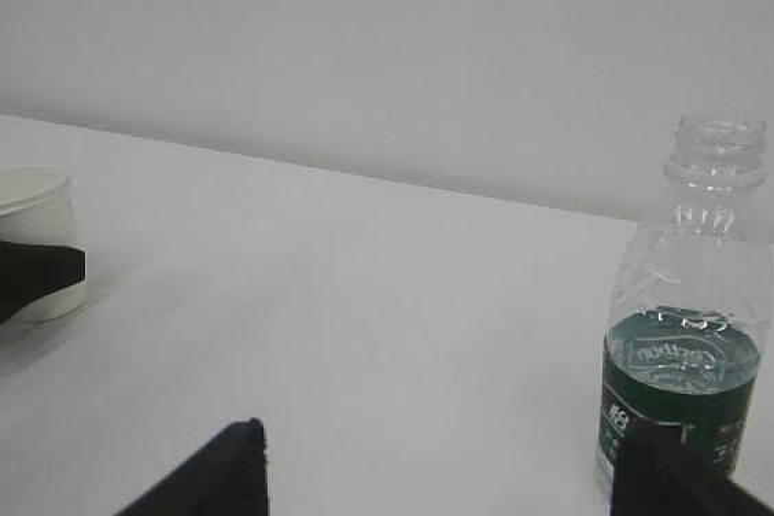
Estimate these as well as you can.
Does aligning the hand with the bottle at (685, 356) involve moving right?
yes
Does aligning the hand with the cup at (34, 240) involve moving right?
no
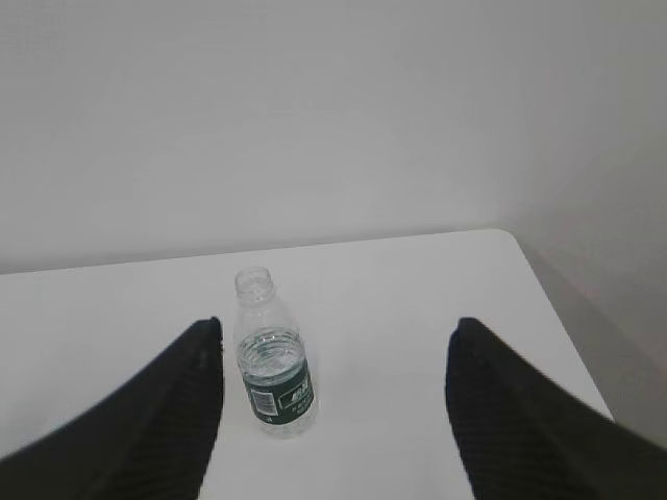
Does aligning the hand with the bottle at (273, 359) involve moving right?
no
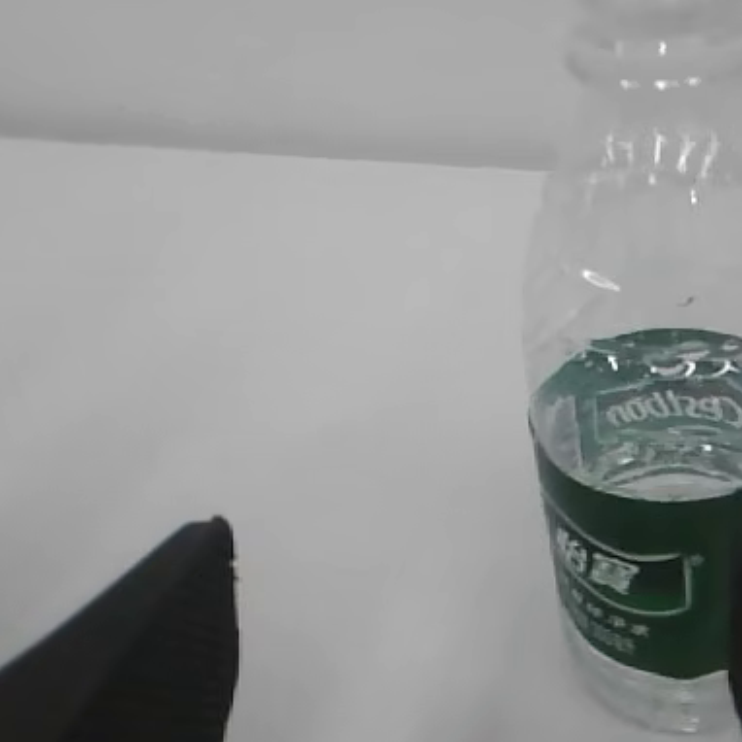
Does aligning the hand with the bottle at (676, 313) involve moving right?
yes
